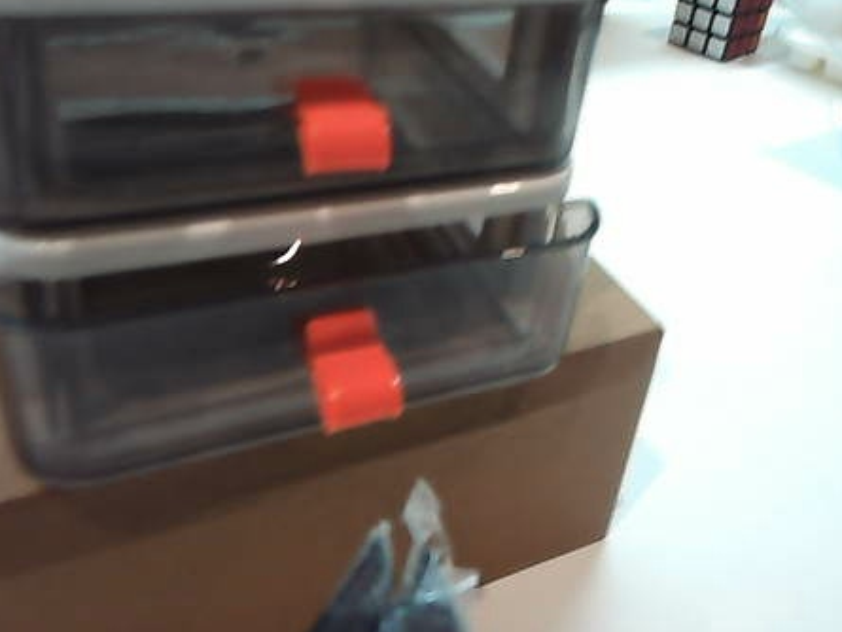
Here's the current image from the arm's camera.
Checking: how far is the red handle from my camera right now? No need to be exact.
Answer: ~18 cm
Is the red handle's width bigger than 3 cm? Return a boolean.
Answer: False
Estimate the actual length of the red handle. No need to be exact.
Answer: ~3 cm
